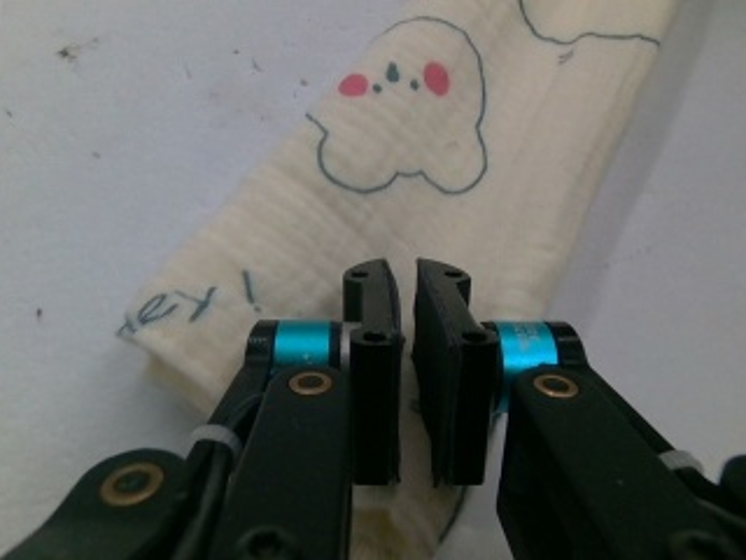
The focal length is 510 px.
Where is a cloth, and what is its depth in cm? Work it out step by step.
Position in the image: (439, 166)
Edges: (321, 100), (544, 309)
Apparent size = √((544 - 321)² + (309 - 100)²) = 306 px
Real size ≈ 7.5 cm
Distance from the camera = focal length × real size / apparent size = 510 × 7.5 / 306 = 12.5 cm
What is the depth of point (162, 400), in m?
0.11
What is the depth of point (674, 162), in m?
0.15
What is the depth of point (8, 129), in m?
0.14
